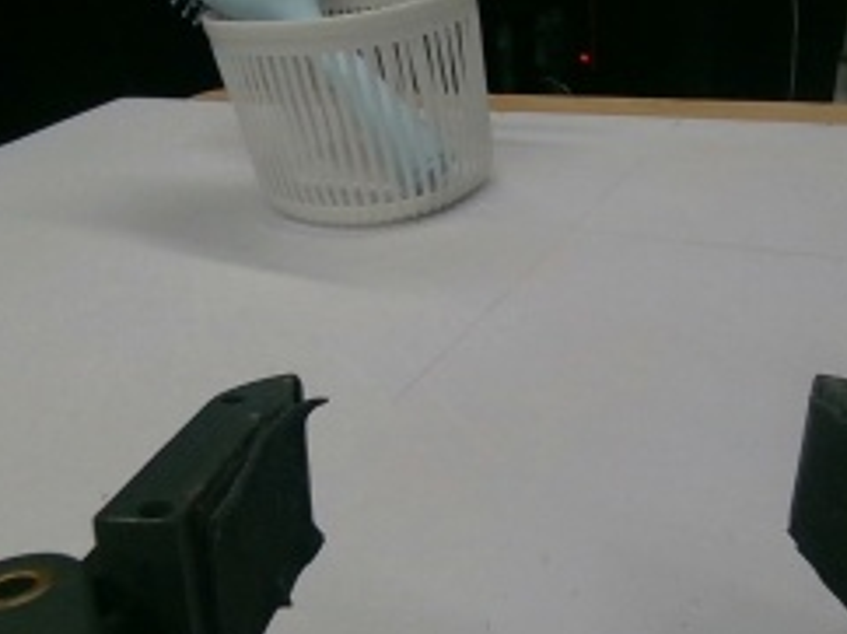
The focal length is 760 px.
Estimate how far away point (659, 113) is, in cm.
47.6
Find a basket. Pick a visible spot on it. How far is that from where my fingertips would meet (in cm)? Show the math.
Where the fingertips would meet: at (552, 450), depth: about 11.2 cm
Basket: at (355, 85), depth: about 31.9 cm
Ahead = object depth - fingertip depth = 31.9 - 11.2 = 20.7 cm
Right of the fingertips: about -6.6 cm
Down from the fingertips: about -14.1 cm
Total distance = sqrt(ahead^2 + right^2 + down^2) = sqrt(20.7^2 + (-6.6)^2 + (-14.1)^2) = 25.9 cm
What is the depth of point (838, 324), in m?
0.250
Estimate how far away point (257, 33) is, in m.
0.315
